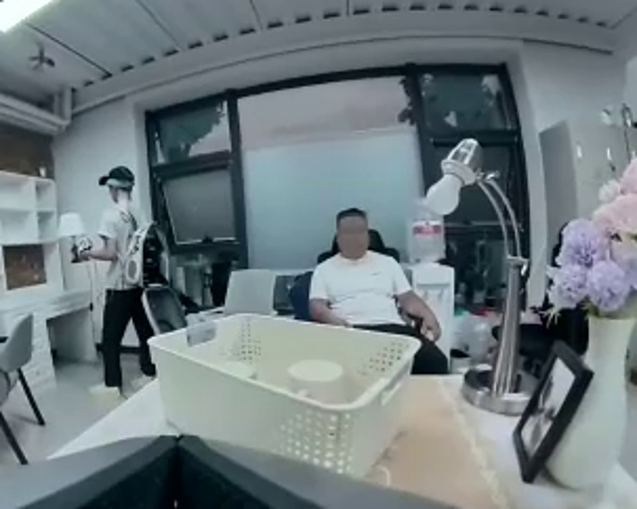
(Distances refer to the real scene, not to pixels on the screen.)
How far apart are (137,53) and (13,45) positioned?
3.586 feet

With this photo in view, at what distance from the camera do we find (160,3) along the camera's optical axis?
71.98 inches

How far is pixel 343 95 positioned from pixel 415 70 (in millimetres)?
688

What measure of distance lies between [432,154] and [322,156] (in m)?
0.951

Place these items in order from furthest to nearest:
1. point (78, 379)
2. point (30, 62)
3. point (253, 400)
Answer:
point (78, 379) → point (30, 62) → point (253, 400)

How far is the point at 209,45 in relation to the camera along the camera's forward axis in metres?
2.506

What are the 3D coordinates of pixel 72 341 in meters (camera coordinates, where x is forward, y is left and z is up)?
(2.391, 2.349, -0.864)

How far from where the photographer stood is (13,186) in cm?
195.2

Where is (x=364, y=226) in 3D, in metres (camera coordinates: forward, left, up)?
(1.963, -0.271, 0.164)

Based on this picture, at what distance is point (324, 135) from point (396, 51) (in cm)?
94.0

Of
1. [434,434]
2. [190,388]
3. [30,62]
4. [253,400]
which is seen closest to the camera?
[253,400]

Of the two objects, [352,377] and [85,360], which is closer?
[352,377]

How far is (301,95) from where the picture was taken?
293.3 centimetres

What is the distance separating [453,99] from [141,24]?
269.0 centimetres

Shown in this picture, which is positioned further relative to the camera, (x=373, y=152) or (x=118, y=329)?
(x=373, y=152)

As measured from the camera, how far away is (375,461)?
1.278ft

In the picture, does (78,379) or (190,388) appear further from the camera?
(78,379)

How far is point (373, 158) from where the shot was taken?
2944 millimetres

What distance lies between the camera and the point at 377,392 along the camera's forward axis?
0.311m

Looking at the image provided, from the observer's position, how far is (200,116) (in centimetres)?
295.8

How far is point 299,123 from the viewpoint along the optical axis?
2.945 m

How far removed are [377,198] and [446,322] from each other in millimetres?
1195

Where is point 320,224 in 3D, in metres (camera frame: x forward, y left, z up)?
(2.977, -0.023, 0.273)
